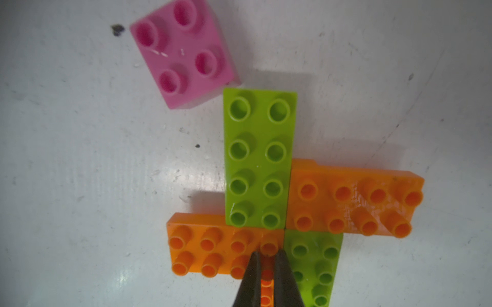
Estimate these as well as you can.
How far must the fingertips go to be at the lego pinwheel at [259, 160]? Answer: approx. 2.0in
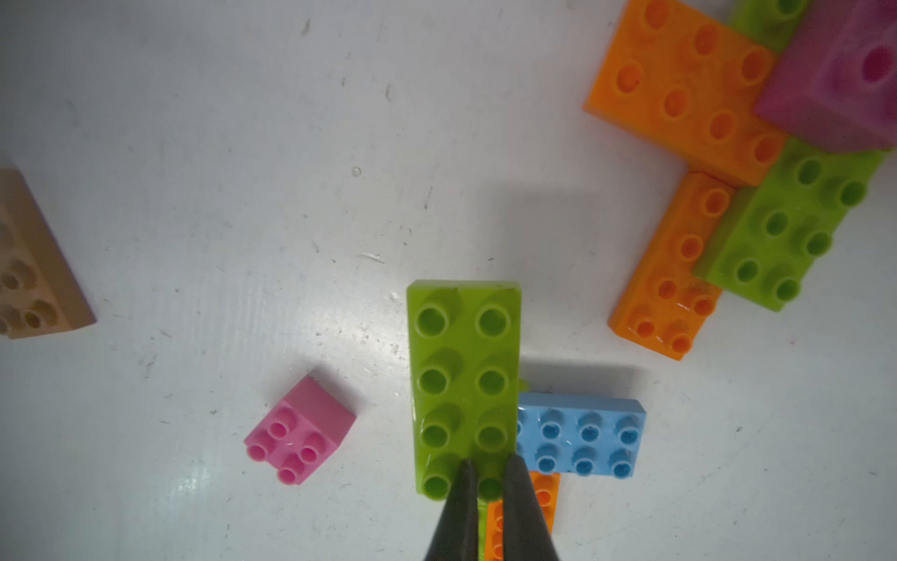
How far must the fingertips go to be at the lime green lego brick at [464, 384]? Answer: approx. 1.1in
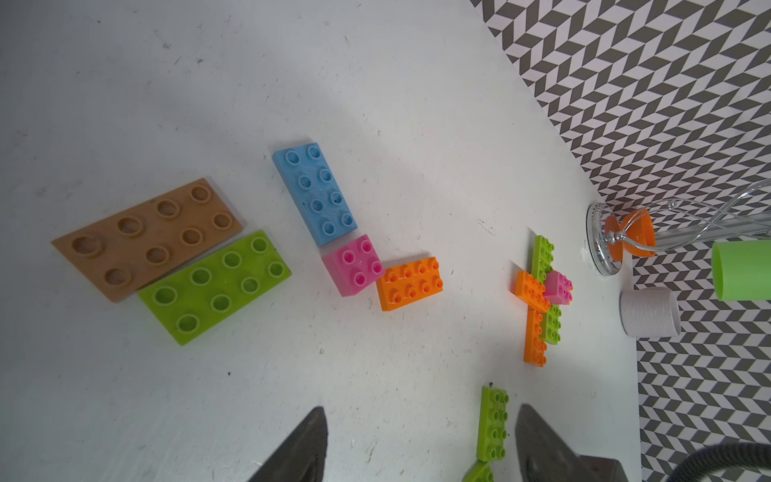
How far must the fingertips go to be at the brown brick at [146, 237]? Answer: approx. 6.0in
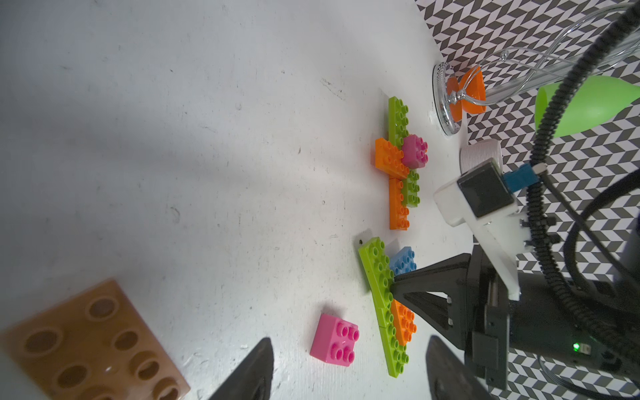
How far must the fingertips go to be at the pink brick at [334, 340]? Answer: approx. 3.9in
